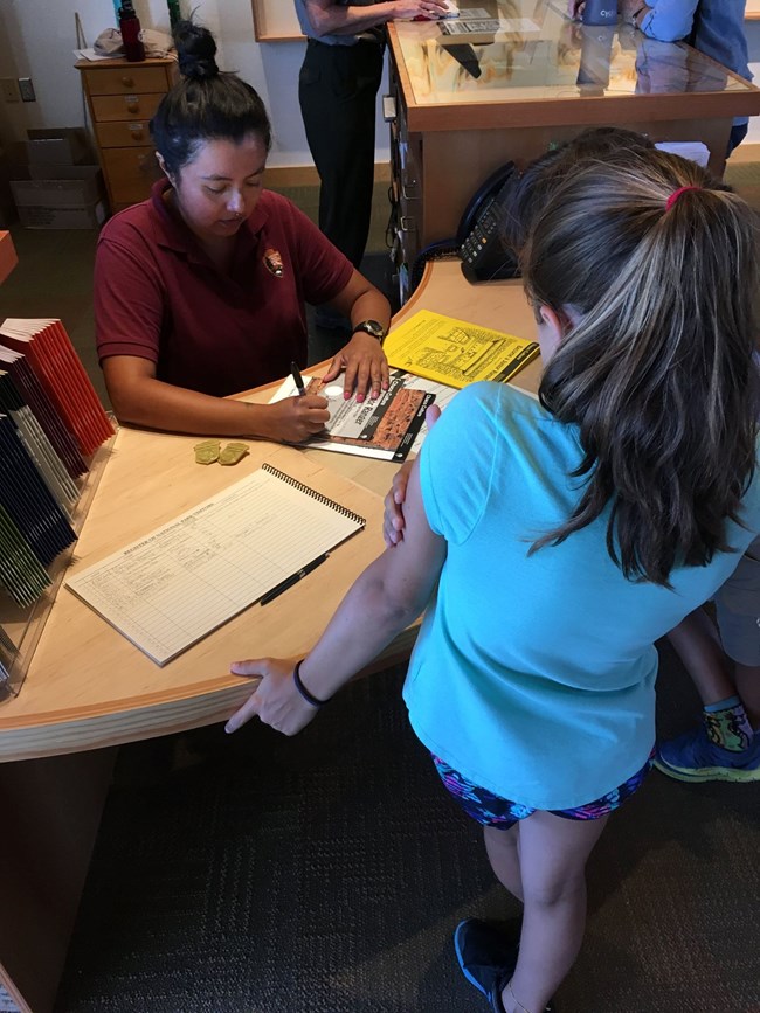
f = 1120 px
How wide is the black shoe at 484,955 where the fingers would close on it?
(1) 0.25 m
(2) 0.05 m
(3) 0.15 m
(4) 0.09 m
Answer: 4
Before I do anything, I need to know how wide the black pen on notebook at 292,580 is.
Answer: 0.01 m
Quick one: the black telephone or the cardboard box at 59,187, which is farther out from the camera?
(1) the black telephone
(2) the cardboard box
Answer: 2
